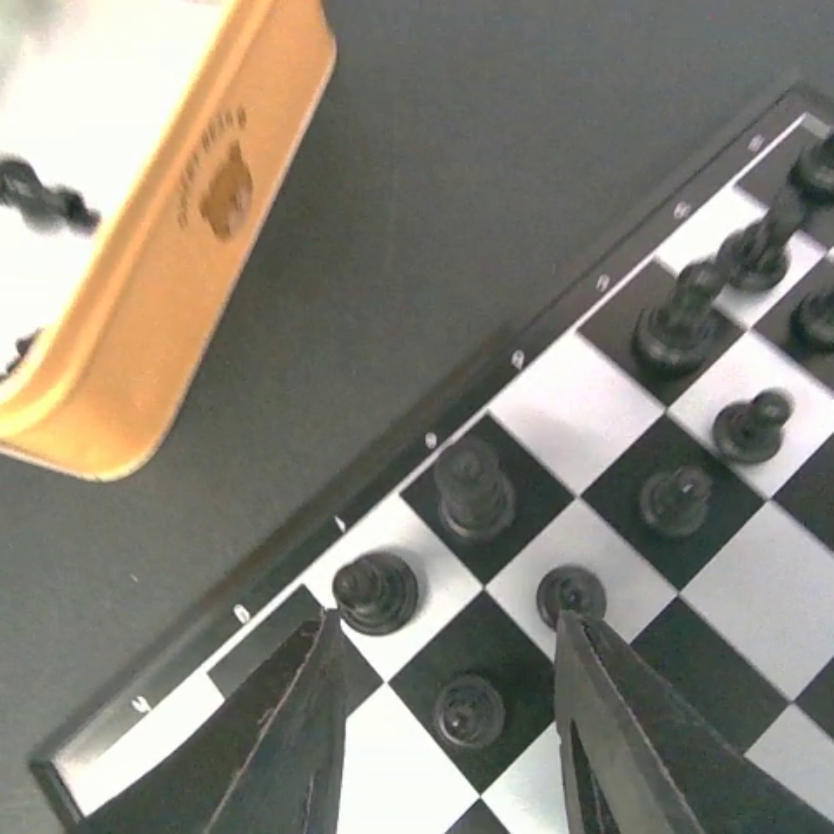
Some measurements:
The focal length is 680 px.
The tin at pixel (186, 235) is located 13.5cm from the end effector's fingertips.
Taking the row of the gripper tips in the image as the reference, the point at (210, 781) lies below it.
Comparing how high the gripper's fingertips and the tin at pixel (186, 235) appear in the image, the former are lower.
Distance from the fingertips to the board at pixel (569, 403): 9.2cm.
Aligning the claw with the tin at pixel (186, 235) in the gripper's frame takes 6.9cm left and 3.7cm up.
